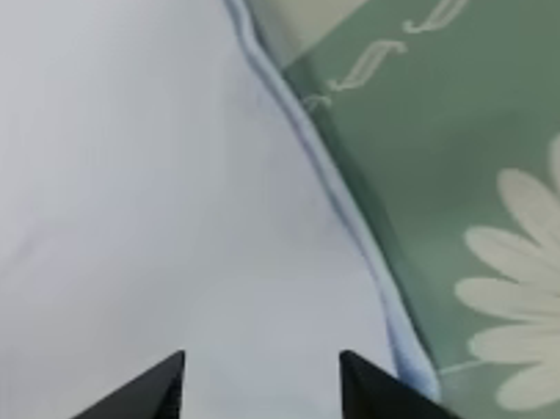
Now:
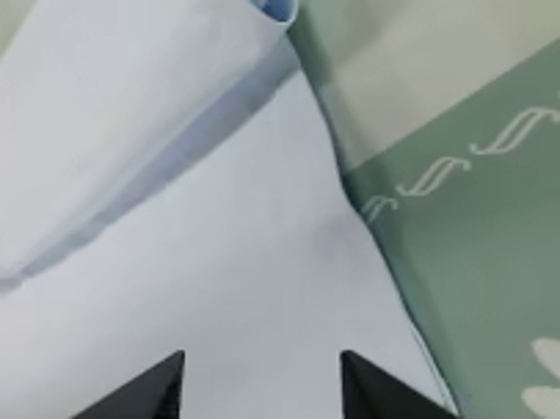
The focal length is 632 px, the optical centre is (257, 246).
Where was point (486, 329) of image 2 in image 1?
[442, 225]
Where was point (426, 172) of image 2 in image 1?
[368, 62]
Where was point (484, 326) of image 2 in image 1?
[439, 222]
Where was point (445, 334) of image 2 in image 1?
[401, 236]
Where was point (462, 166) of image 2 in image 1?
[404, 50]
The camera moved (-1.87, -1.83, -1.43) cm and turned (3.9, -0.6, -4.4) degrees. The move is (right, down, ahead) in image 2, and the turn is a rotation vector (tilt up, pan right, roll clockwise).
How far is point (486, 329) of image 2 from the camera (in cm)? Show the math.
Match in image 1: (442, 225)
Lens distortion: small
With the camera's turn undone = (442, 225) rotated by (-3.9, 0.6, 4.4) degrees = (449, 283)
Disparity in y = 283 − 329 = -46 px
Pixels from centre = 283 − 246 = 37 px
Depth = (focal length × move down − pixels from centre × move ahead) / disparity = (632 × (-1.83) − 37 × (-1.43)) / (-46) = (-1156.56 − (-52.91)) / (-46) = -1103.65 / (-46) = 24.0 cm
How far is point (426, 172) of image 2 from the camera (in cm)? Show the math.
Match in image 1: (368, 62)
Lens distortion: small
With the camera's turn undone = (368, 62) rotated by (-3.9, 0.6, 4.4) degrees = (385, 117)
Disparity in y = 117 − 172 = -55 px
Pixels from centre = 117 − 246 = -129 px
Depth = (focal length × move down − pixels from centre × move ahead) / disparity = (632 × (-1.83) − (-129) × (-1.43)) / (-55) = (-1156.56 − 184.47) / (-55) = -1341.03 / (-55) = 24.4 cm
